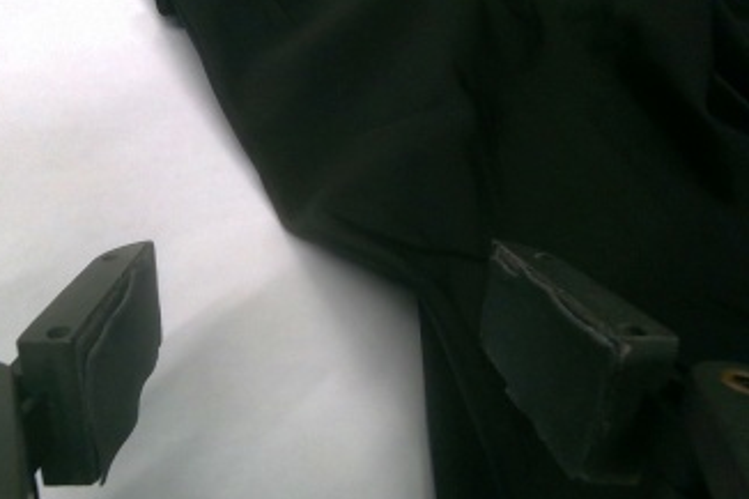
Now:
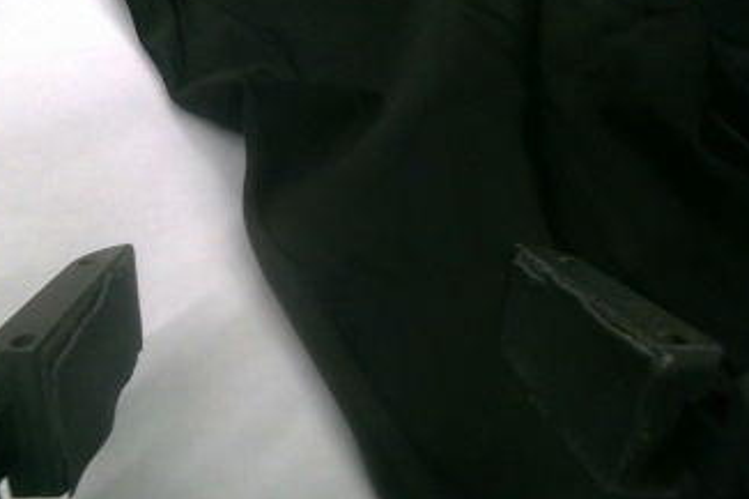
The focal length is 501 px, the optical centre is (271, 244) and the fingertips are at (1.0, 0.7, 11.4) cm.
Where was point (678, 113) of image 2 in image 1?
[683, 78]
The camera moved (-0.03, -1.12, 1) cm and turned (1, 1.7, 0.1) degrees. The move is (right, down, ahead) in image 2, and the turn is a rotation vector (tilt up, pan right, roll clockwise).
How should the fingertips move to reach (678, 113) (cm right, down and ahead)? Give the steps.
Match in image 1: (683, 78)
Lens distortion: small
With the camera's turn undone = (683, 78) rotated by (-1, -1.7, -0.1) degrees = (656, 91)
Parallax in x = 656 − 678 = -22 px
Pixels from centre = 656 − 271 = 385 px
Depth = (focal length × move right − pixels from centre × move ahead) / parallax = (501 × (-0.03) − 385 × 1) / (-22) = (-15.03 − 385) / (-22) = -400.03 / (-22) = 18.2 cm
Right of the camera ≈ 15.0 cm
Down from the camera ≈ -4.8 cm
Offset = (right, down, depth) − fingertips = (15.0, -4.8, 18.2) − (1.0, 0.7, 11.4) = (14.0, -5.5, 6.8) cm
If I closed now, would that point be between the fingertips? no
